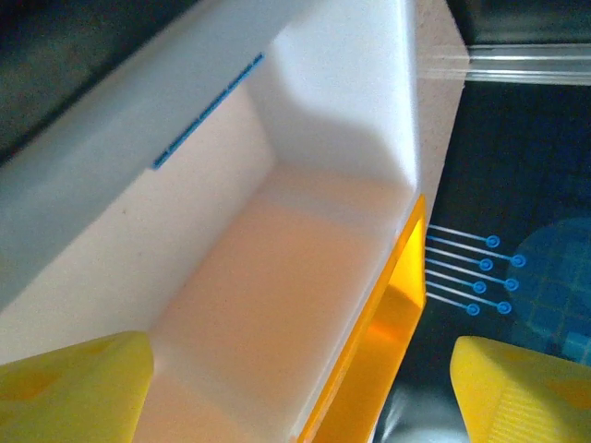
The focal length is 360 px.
Projected onto the approach axis, the distance from the fingertips to the white bin at column 276, row 231 comes to 3.2 inches.
The fingertips would draw even with the yellow bin at column 391, row 341 after a forward move of 4.5 inches.
Horizontally, the white bin at column 276, row 231 is offset from the gripper to the left.
Laterally, the yellow bin at column 391, row 341 lies away from the gripper tips by 2.4 inches right.
